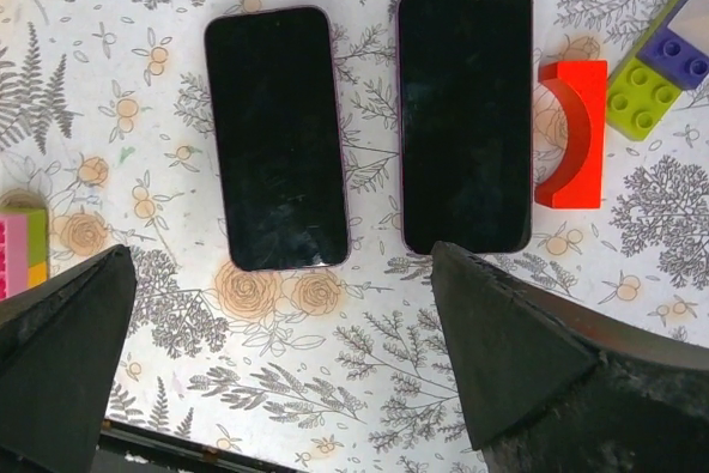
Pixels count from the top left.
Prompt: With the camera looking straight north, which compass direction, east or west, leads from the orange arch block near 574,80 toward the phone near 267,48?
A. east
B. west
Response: B

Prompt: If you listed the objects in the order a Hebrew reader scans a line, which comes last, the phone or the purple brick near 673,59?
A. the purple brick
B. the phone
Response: B

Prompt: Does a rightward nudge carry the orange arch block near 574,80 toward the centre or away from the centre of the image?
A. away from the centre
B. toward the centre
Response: A

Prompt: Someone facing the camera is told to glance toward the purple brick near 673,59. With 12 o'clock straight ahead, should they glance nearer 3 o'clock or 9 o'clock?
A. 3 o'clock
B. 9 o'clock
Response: B

